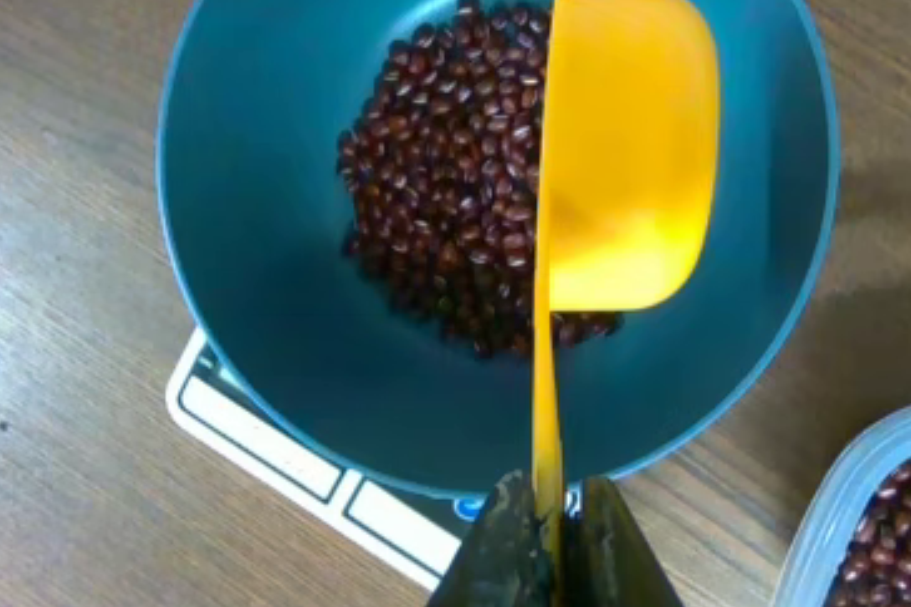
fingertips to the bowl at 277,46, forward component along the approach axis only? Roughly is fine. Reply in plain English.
Looking down the gripper's axis, the fingertips are behind the bowl at 277,46 by 0.16m.
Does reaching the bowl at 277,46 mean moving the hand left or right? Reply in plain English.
The side of the gripper that the bowl at 277,46 is on is the left.
